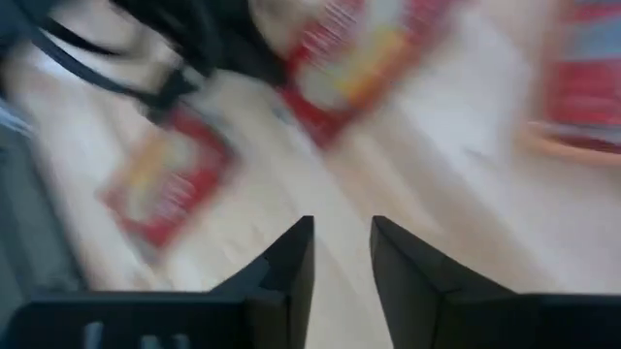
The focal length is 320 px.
**Question:** what's the gap in depth from pixel column 279, row 324 to pixel column 175, row 97
**Answer:** Approximately 7.8 inches

**Question:** Camera distance of pixel column 417, row 39?
**Answer:** Approximately 10.6 inches

**Question:** Pixel column 159, row 66 is how far from the camera?
**Answer:** Approximately 15.7 inches

**Question:** the camera and pixel column 109, row 20 more than 35 inches apart? (Y/N)
**Answer:** N

**Question:** What is the Euclidean distance between pixel column 417, row 39 and pixel column 175, row 97?
**Answer:** Approximately 8.2 inches

